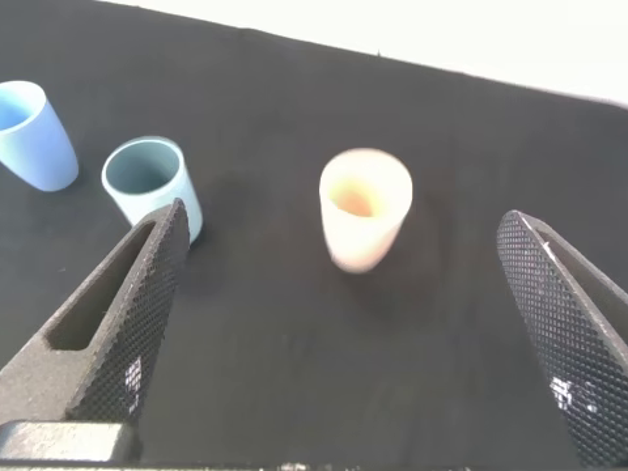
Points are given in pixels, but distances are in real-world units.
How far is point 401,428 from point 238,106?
1.407 feet

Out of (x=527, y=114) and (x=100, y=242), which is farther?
(x=527, y=114)

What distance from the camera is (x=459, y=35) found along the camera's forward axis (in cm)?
57.8

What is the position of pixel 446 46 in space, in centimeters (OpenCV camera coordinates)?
(18.5, -26.4, 59.3)

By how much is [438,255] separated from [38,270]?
1.383 ft

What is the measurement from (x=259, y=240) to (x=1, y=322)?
0.872 ft

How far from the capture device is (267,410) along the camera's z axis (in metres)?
0.369

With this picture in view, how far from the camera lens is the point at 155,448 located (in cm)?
35.4

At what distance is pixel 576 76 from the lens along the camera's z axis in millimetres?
569

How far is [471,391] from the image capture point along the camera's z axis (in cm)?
37.7

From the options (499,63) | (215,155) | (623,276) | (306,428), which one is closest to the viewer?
(306,428)

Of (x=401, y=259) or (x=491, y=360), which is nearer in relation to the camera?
(x=491, y=360)

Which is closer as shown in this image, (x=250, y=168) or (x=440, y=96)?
(x=250, y=168)

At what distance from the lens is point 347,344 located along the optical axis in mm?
399

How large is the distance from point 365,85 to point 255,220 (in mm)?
255

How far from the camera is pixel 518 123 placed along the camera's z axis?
1.796 ft

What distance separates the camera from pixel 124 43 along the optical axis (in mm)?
640

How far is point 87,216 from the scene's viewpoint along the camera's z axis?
0.476 m

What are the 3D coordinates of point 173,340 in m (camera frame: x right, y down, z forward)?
(-0.134, 0.100, 0.402)

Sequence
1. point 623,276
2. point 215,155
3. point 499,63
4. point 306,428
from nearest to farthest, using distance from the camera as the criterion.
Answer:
point 306,428
point 623,276
point 215,155
point 499,63

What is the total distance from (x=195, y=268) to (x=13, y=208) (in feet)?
0.775

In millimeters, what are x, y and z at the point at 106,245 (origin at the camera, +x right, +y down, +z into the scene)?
(-224, 11, 456)

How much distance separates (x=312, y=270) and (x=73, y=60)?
493 millimetres
